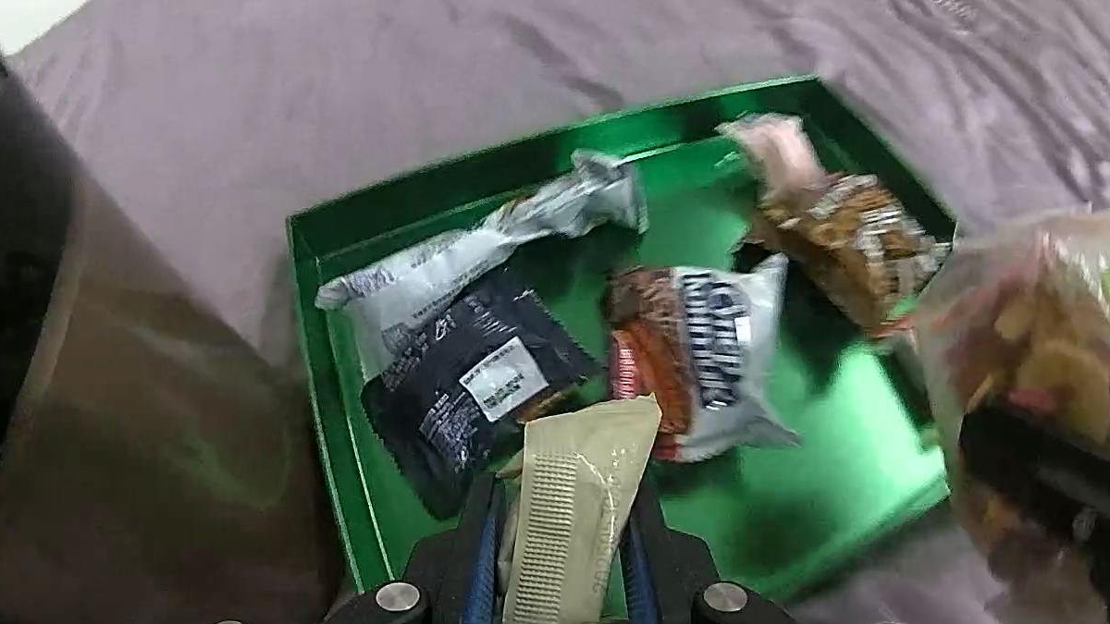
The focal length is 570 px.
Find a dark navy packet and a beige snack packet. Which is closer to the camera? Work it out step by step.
Dark navy packet: pixel (474, 389), depth ≈ 18.7 cm
Beige snack packet: pixel (581, 523), depth ≈ 9.9 cm
Compare the depths: 9.9 < 18.7
Closer: beige snack packet
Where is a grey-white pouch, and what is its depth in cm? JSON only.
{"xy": [461, 264], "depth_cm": 20.8}
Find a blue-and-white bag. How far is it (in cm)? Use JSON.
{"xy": [715, 357], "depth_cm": 17.8}
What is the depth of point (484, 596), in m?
0.084
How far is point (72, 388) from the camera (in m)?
0.074
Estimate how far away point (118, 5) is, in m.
0.511
